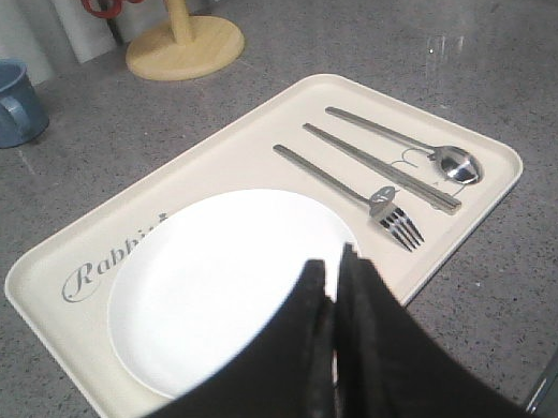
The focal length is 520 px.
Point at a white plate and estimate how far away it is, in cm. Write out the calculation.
Location: (209, 275)
Edges: (112, 346), (327, 208)
Apparent span = sqrt((327 - 112)^2 + (346 - 208)^2) = 255 px
Actual span ≈ 18.1 cm
Depth = focal length * actual span / apparent span = 520 * 18.1 / 255 = 36.9 cm
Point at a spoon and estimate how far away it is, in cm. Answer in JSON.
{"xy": [458, 165], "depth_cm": 47.9}
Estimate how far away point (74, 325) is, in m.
0.384
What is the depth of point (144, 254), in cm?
41.0
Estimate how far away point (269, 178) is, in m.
0.489
